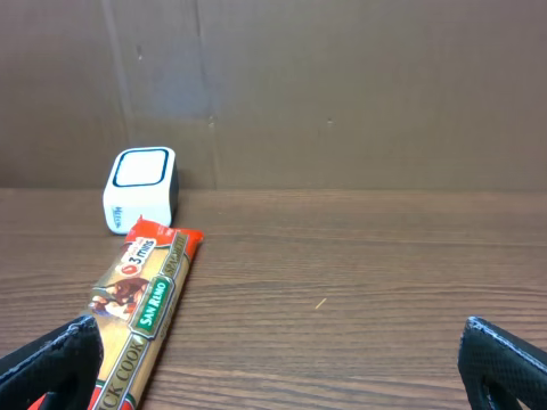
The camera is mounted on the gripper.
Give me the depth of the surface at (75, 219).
58.0 centimeters.
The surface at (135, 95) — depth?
61.0 centimeters.
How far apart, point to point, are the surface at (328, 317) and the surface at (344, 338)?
3.0 centimeters.
